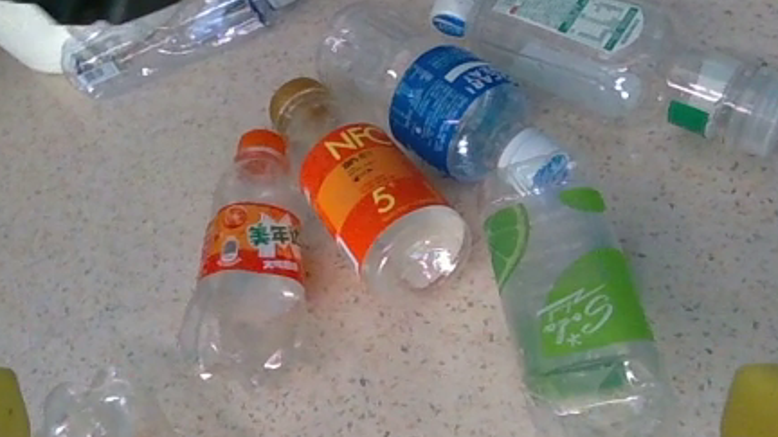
direction to move the orange-labelled bottle near (368,196) to reach the green-labelled bottle near (575,322), left or right: right
The vertical direction in the picture that takes the orange-labelled bottle near (368,196) to the green-labelled bottle near (575,322) is down.
